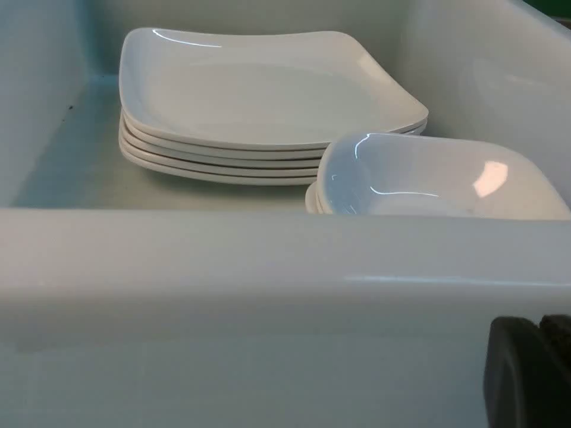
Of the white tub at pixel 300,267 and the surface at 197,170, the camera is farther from the surface at 197,170.
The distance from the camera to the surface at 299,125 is 15.9 inches.
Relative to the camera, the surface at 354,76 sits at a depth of 19.3 inches.
